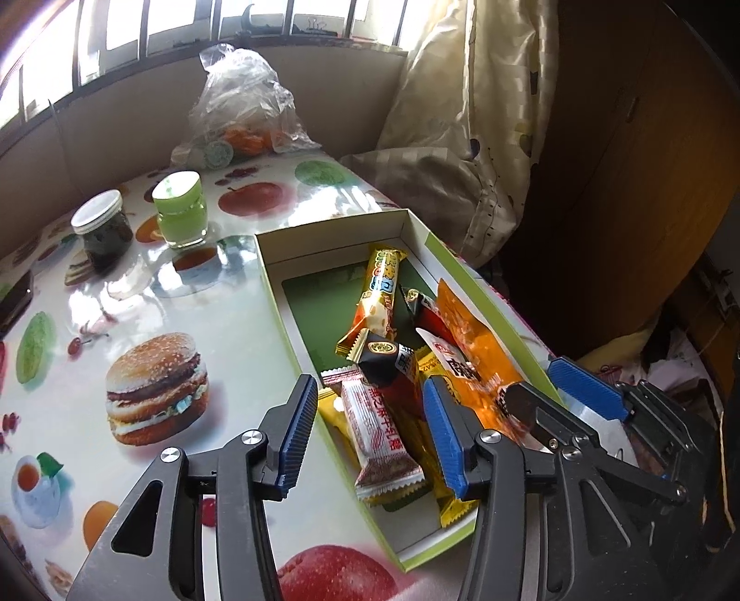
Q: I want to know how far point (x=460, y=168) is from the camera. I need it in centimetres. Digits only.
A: 53
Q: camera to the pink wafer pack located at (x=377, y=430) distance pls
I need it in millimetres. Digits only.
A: 129
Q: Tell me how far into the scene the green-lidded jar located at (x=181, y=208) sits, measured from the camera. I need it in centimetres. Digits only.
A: 21
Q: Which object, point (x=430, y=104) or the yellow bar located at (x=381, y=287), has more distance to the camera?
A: point (x=430, y=104)
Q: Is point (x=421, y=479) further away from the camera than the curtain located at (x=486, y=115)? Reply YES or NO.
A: NO.
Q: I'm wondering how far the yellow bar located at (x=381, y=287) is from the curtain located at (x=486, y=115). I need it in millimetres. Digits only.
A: 496
